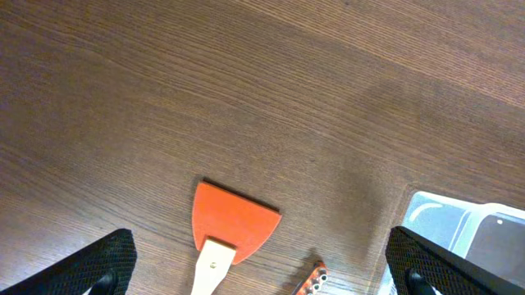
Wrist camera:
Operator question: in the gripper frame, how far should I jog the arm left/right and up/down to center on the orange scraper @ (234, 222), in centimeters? Left: 3.2 centimeters and down: 13.0 centimeters
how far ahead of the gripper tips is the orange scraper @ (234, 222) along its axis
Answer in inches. Around 6.1 inches
